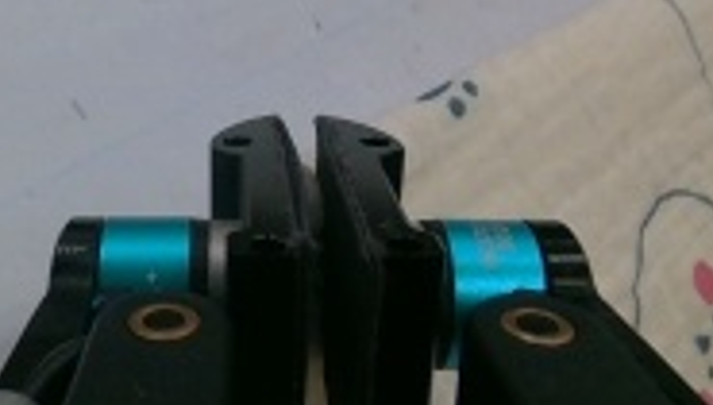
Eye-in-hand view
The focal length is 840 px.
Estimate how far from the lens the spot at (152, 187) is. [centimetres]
16.9 cm
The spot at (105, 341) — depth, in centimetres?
6.7 cm
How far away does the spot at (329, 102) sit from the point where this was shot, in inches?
7.7 in
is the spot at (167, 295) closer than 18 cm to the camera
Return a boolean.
true
